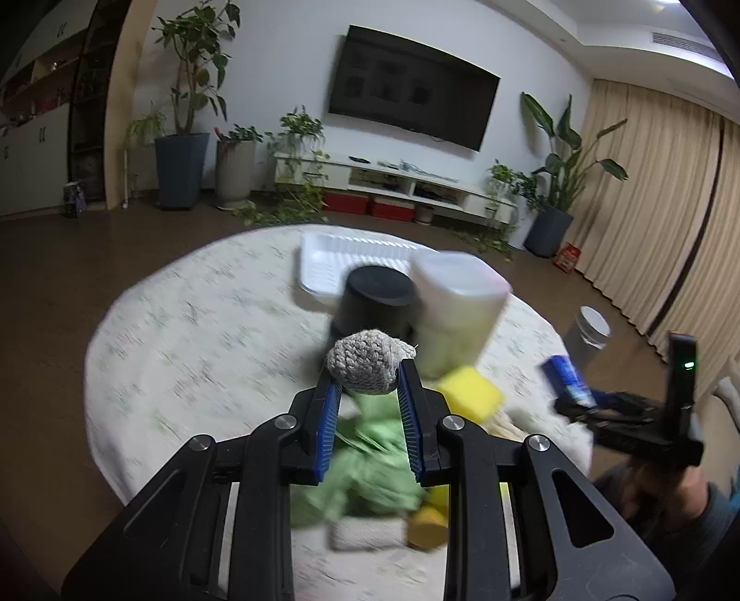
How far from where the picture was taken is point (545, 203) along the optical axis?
218.0cm

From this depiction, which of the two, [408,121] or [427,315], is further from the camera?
[408,121]

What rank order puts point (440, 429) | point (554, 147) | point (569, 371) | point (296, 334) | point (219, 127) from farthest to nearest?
point (554, 147) → point (219, 127) → point (296, 334) → point (569, 371) → point (440, 429)

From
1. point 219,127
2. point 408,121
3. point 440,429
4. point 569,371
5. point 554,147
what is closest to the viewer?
point 440,429

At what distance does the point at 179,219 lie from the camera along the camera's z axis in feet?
4.97

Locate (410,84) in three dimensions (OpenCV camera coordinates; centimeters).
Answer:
(32.6, -160.2, 172.2)

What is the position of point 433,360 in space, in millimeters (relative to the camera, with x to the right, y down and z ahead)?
(71, 71, 300)

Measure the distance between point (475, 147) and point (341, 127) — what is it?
1.15 metres

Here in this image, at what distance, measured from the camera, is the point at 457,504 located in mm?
49

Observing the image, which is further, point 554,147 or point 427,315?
point 554,147

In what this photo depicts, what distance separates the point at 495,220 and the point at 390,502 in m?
2.49

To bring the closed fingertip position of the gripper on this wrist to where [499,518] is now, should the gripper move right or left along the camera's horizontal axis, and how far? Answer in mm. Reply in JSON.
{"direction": "right", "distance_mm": 28}

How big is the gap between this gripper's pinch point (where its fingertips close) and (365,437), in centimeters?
7.1

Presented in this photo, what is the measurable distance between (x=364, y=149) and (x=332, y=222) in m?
0.69

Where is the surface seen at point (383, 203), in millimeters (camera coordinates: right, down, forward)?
(124, -705, 2111)

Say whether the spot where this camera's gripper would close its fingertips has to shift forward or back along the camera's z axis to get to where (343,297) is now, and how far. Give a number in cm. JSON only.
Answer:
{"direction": "forward", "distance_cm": 11.4}

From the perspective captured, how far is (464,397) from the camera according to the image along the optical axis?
0.885 ft

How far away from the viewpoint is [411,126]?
6.334 feet

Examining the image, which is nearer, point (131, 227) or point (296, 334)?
point (296, 334)

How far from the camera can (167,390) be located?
21.5cm

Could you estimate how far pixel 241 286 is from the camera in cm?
37.7

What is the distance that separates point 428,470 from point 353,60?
2.30 metres

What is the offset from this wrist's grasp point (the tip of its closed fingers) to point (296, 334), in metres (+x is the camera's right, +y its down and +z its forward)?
(-0.083, 0.012, 0.198)

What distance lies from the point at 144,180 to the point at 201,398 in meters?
2.34

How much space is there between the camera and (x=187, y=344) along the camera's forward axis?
0.27 m

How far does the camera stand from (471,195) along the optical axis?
208.3 cm

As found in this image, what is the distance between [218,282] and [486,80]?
2.55 metres
